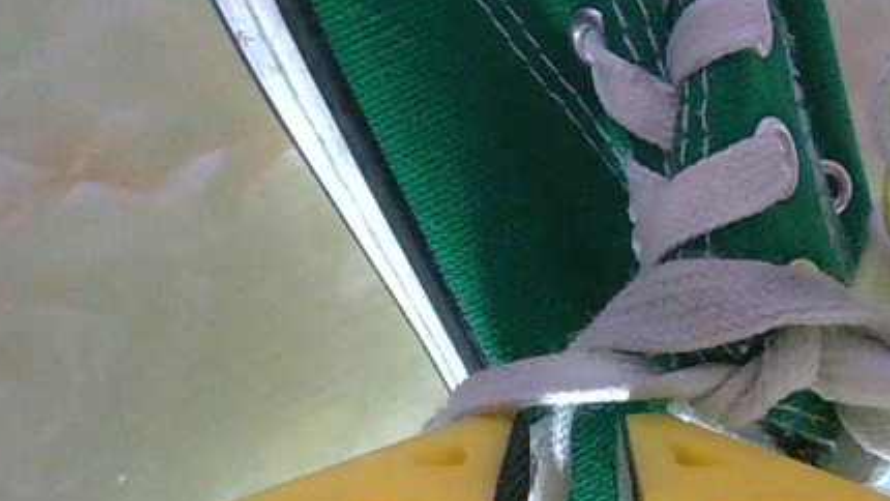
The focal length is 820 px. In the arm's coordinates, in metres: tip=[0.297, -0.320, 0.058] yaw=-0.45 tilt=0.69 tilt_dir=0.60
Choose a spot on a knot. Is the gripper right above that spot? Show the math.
Knot: at (783, 365)
Spot straight below the gripper: (572, 402)
Error right in the image ~ 0.016 m
Error up in the image ~ 0.006 m
Image right, in the arm's axes = (cos(yaw), sin(yaw)) = (cos(-0.45), sin(-0.45)) = (0.900, -0.435)
Image up, in the arm's axes = (-sin(yaw), cos(yaw)) = (0.435, 0.900)
Move = error right * image right + error up * image up = 0.016 * (0.900, -0.435) + 0.006 * (0.435, 0.900) = (0.017, -0.002) m
Goal = tip + move = (0.297, -0.320) + (0.017, -0.002) = (0.314, -0.322) m
Length of the move = sqrt(0.017**2 + (-0.002)**2) = 0.017 m
Lined up (within 0.02 m)? 0.017 < 0.02, so yes
